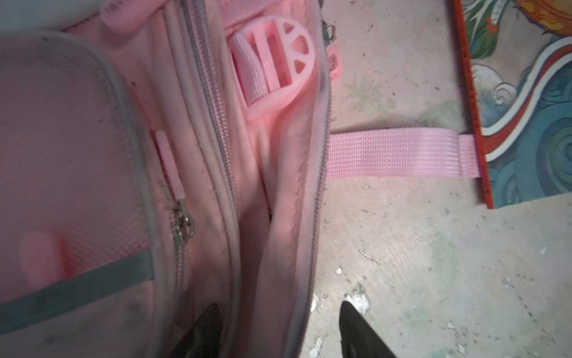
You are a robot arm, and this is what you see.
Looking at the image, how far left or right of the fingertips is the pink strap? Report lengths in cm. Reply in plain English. I'd say 7.6 centimetres right.
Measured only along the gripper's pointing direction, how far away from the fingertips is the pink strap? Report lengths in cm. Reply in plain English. Roughly 6.0 centimetres.
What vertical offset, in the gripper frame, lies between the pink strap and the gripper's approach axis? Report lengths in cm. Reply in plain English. Shift 5.0 centimetres up to line up.
